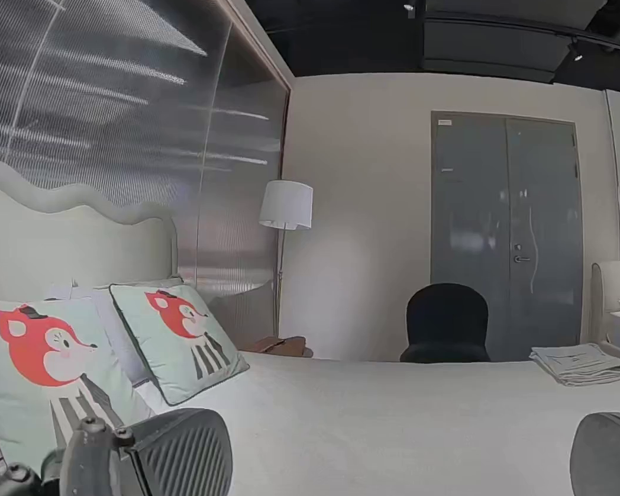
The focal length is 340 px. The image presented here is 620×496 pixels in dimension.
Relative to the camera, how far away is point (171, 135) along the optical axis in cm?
166.3

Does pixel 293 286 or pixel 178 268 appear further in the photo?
pixel 293 286

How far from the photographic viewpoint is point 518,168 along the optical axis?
99.23 inches

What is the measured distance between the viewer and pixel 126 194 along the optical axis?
137.2 cm

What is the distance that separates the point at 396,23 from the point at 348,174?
172.6 centimetres

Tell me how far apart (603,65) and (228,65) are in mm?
3688

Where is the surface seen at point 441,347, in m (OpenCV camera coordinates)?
(0.687, 0.542, 1.651)

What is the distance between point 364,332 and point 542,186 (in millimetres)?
2077

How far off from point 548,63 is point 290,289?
10.246 ft

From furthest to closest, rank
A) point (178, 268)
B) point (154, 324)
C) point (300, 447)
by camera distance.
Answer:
point (178, 268) → point (154, 324) → point (300, 447)

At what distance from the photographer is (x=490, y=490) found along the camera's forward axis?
0.413 m

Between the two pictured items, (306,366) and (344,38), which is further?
(344,38)

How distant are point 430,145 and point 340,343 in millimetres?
1919

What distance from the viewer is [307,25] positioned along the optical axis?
320.7 centimetres

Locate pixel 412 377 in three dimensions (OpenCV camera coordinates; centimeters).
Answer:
(33.4, 44.8, 105.5)

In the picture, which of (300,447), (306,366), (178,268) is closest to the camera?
(300,447)

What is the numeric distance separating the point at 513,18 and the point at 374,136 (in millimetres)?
1572

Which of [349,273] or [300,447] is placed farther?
[349,273]

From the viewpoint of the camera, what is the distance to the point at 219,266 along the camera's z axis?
85.45 inches

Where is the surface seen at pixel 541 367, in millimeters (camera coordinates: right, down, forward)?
(824, 452, 971)

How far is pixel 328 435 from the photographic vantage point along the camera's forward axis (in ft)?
2.277

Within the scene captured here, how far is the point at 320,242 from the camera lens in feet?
9.635

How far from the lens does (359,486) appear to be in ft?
1.623
